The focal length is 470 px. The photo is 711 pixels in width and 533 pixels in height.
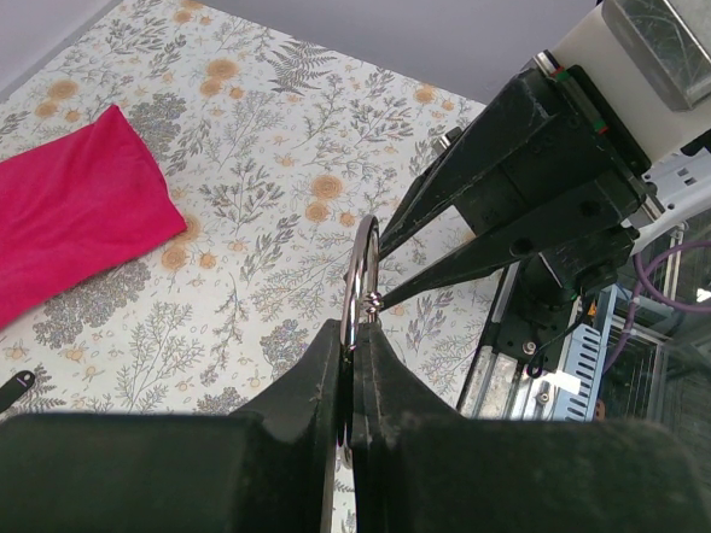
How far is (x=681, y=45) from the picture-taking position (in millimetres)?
128

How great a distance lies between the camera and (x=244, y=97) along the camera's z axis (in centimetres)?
67.2

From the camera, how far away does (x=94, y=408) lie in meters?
0.46

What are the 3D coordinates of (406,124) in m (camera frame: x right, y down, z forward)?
(0.072, -0.200, 0.666)

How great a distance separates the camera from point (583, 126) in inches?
6.68

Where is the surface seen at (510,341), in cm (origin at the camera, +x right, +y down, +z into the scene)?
(16.9, 8.2, 51.0)

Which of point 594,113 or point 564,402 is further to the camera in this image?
point 564,402

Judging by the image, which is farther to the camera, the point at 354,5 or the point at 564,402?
the point at 354,5

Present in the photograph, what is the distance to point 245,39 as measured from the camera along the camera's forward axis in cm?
73.1

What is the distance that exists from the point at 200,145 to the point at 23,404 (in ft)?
1.19

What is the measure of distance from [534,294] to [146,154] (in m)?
0.50

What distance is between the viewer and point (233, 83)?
682mm

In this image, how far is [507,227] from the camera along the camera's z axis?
0.655ft

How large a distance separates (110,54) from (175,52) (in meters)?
0.09

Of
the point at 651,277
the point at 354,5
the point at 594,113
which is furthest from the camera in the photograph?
the point at 354,5

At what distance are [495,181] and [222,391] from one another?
0.37 m

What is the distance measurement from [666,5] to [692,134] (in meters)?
0.04

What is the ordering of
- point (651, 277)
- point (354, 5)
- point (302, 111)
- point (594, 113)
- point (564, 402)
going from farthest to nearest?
point (354, 5) → point (302, 111) → point (651, 277) → point (564, 402) → point (594, 113)

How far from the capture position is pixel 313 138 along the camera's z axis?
642 mm

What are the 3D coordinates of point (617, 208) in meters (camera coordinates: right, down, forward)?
(0.096, -0.022, 0.171)

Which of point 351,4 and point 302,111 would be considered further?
point 351,4

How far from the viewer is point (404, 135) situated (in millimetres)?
655

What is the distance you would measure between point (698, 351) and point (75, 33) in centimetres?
99.6
